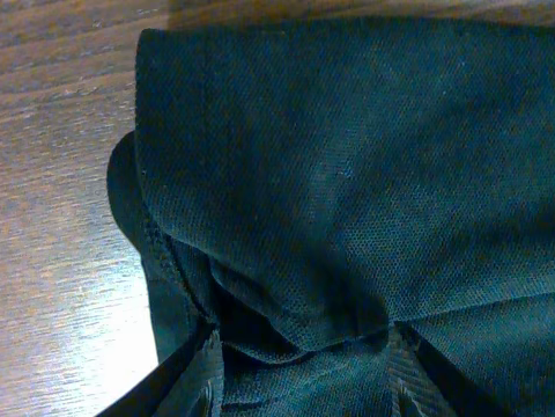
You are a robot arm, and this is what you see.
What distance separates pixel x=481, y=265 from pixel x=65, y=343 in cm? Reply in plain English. Approximately 16.7 cm.
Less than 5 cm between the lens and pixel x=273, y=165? nope
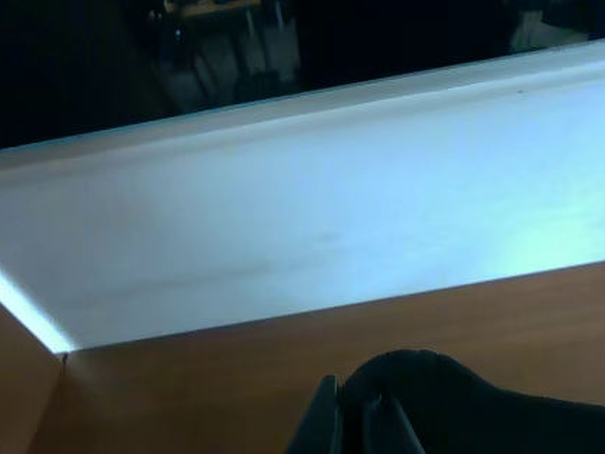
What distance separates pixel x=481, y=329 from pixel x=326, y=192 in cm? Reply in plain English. Approximately 34.6 cm.
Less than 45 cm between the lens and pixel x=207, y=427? nope
